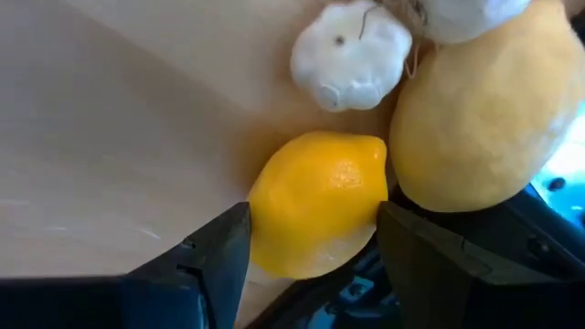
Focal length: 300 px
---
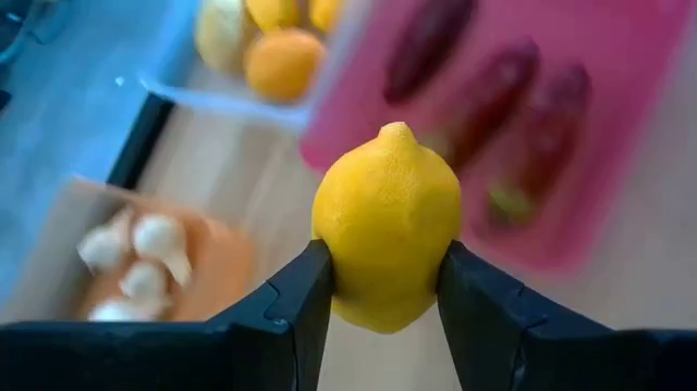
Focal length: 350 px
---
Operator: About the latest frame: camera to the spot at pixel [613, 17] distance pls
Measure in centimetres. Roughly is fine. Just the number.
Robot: 26
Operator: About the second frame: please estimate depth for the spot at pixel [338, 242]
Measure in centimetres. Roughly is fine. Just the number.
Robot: 9
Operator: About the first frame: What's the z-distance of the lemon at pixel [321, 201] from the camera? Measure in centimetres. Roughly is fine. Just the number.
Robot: 10
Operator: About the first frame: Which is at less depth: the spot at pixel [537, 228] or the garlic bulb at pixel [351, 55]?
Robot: garlic bulb at pixel [351, 55]
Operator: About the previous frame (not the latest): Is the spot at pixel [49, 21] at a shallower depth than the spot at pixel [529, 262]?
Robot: yep
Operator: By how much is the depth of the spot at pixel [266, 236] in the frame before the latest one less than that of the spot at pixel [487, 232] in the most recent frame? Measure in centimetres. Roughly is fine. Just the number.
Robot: 15
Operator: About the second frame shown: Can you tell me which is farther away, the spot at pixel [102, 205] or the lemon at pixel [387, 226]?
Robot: spot at pixel [102, 205]
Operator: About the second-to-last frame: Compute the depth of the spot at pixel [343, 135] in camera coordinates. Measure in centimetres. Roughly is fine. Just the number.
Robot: 12
